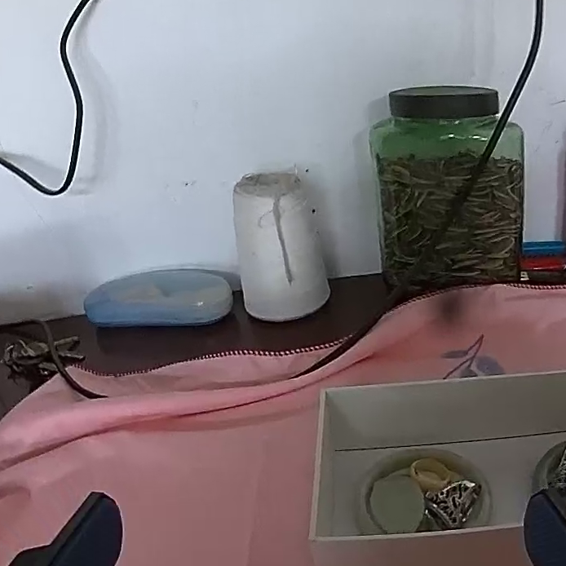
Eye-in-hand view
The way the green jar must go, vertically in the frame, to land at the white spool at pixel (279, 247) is down.
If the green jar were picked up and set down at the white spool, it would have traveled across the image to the left.
